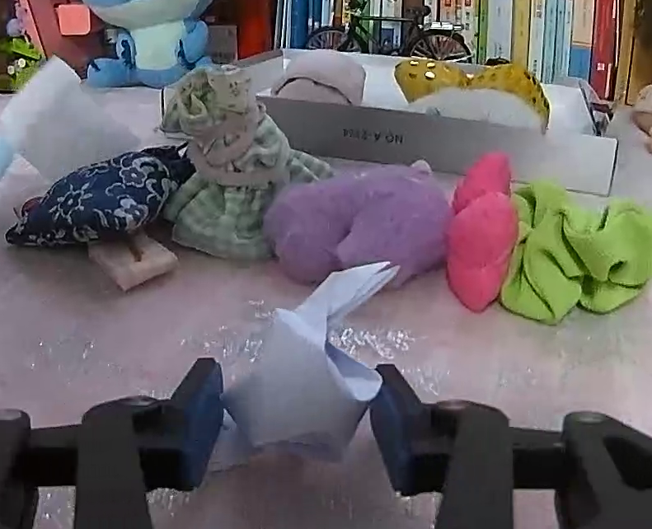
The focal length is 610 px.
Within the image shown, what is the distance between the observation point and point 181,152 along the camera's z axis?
292mm

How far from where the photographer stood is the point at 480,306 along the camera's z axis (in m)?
0.227

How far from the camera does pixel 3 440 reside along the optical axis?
3.02 inches

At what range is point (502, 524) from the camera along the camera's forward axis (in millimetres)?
64

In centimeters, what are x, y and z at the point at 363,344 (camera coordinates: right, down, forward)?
(1.3, 2.8, 21.0)

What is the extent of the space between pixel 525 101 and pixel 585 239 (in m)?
0.215

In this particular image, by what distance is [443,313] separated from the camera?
0.752ft

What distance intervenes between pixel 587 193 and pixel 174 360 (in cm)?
25.9

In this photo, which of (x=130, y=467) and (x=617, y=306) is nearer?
(x=130, y=467)

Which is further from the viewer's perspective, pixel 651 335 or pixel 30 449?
pixel 651 335

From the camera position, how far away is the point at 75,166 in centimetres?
28.4

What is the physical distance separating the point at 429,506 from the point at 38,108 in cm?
24.7

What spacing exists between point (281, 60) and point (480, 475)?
56.9 cm

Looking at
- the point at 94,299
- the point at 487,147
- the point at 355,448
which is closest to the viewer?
the point at 355,448

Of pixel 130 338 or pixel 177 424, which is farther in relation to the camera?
pixel 130 338

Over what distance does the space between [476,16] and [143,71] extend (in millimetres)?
351

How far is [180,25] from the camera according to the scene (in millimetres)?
537

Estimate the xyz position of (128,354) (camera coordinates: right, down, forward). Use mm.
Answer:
(-68, 32, 203)

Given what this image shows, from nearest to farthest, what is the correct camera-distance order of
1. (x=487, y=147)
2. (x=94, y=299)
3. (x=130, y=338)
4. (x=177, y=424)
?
1. (x=177, y=424)
2. (x=130, y=338)
3. (x=94, y=299)
4. (x=487, y=147)

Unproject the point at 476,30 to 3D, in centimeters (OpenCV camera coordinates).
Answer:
(16.4, -24.9, 61.2)

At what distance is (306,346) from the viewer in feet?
0.426

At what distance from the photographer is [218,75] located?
0.807 ft

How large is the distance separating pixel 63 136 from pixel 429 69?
25.9cm
